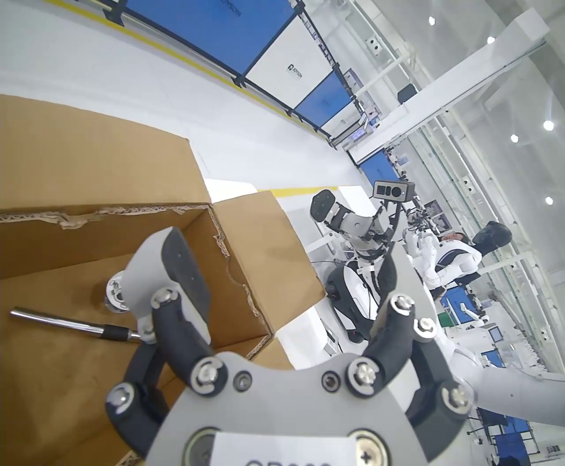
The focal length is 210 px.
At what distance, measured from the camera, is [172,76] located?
1.725m

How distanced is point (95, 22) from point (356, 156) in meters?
5.785

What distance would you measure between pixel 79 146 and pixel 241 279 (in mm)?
255

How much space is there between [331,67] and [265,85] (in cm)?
111.0

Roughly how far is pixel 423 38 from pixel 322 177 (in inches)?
188.79

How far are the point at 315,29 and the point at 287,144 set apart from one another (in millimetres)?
1402

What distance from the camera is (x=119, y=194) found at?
23.4 cm

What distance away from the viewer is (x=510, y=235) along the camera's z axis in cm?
143.4

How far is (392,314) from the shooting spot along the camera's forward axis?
80 mm

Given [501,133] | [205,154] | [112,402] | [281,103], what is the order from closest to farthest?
[112,402] → [205,154] → [281,103] → [501,133]

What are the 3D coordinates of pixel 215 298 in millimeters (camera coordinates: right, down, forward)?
(-123, 111, 357)

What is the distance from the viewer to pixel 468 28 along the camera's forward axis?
3870 mm

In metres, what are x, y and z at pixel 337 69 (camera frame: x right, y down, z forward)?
(0.779, -2.600, 3.228)

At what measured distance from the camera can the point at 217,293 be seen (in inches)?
13.93

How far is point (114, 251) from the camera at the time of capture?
1.074 ft

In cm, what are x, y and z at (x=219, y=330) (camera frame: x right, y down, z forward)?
(-11.9, 17.0, 36.2)

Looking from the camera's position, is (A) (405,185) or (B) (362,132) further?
(B) (362,132)

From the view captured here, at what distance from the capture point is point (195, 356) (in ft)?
0.216

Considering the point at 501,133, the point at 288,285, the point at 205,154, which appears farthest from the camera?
the point at 501,133

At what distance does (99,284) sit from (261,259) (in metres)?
0.251

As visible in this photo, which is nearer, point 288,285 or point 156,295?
point 156,295

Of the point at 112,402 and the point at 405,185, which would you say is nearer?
the point at 112,402

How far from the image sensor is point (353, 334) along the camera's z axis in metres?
1.828
